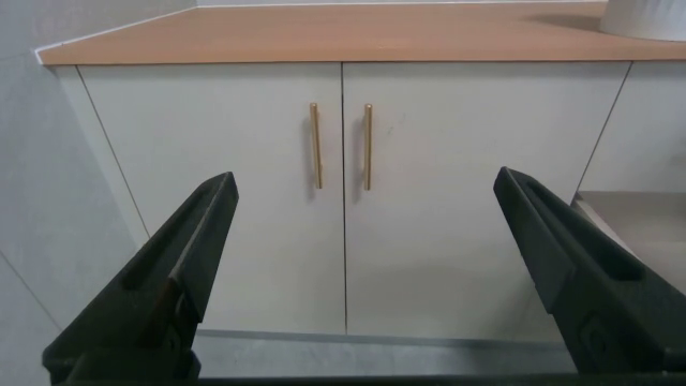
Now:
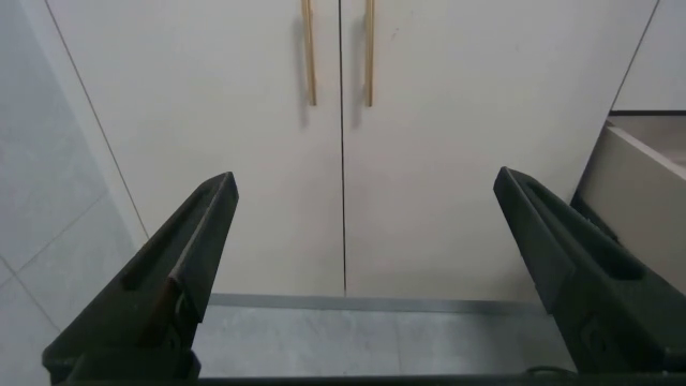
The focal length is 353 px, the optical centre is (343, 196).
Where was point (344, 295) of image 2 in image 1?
[345, 333]
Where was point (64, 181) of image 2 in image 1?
[100, 247]
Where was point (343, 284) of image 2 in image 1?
[344, 324]
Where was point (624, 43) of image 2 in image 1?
[587, 140]
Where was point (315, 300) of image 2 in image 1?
[319, 334]
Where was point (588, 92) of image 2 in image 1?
[558, 176]
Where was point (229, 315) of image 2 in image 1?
[240, 348]
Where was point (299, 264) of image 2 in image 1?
[305, 307]
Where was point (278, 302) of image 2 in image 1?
[284, 336]
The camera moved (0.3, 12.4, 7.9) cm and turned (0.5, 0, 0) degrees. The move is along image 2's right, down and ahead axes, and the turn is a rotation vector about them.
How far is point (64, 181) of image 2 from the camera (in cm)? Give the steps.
In image 1: (100, 247)
Lens distortion: small
Corrected for the turn = (100, 247) rotated by (-0.5, 0, 0) degrees = (100, 250)
Shift in y = 250 − 181 = 69 px
Pixels from centre = 250 − 196 = 54 px
Depth = (focal length × move down − pixels from centre × move ahead) / shift = (353 × 12.4 − 54 × 7.9) / 69 = (4377.2 − 426.6) / 69 = 3950.6 / 69 = 57.3 cm
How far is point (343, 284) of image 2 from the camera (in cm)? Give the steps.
In image 1: (344, 324)
Lens distortion: small
Corrected for the turn = (344, 324) rotated by (-0.5, 0, 0) degrees = (344, 327)
Shift in y = 327 − 284 = 43 px
Pixels from centre = 327 − 196 = 131 px
Depth = (focal length × move down − pixels from centre × move ahead) / shift = (353 × 12.4 − 131 × 7.9) / 43 = (4377.2 − 1034.9) / 43 = 3342.3 / 43 = 77.7 cm
